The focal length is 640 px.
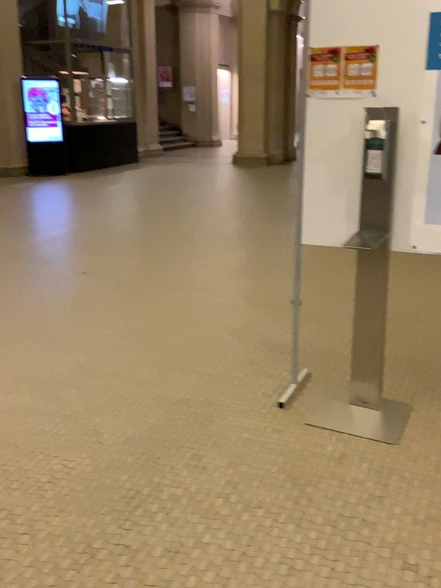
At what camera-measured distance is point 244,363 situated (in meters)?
3.50

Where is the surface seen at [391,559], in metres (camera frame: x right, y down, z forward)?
(0.53, 0.82, 2.01)

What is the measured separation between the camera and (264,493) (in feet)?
7.72

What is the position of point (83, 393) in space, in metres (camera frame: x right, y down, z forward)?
(-0.67, 0.49, 3.14)

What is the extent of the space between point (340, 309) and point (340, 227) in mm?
1563

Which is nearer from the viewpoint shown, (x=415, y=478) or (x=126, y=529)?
(x=126, y=529)

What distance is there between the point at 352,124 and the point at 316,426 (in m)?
1.32

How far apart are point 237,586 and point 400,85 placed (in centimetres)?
197

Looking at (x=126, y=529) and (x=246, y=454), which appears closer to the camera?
(x=126, y=529)

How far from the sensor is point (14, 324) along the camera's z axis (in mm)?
4068

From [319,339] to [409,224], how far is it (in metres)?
1.23

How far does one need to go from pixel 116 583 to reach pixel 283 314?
2.51 m

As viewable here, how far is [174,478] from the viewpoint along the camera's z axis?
2446 mm

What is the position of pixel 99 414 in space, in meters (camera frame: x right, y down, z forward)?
(-0.55, 0.55, 2.93)

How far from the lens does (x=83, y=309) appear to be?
4.34 m

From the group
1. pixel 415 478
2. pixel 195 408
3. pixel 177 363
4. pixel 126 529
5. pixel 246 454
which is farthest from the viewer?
pixel 177 363

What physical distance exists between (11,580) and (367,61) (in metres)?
2.31

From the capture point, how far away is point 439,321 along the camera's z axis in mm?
4124

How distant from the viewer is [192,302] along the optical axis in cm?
445

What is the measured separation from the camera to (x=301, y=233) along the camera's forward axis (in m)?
2.92

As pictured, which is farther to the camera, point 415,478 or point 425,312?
point 425,312

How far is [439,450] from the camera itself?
2621 mm

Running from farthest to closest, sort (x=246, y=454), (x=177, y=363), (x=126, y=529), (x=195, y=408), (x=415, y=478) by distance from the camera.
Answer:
(x=177, y=363) > (x=195, y=408) > (x=246, y=454) > (x=415, y=478) > (x=126, y=529)
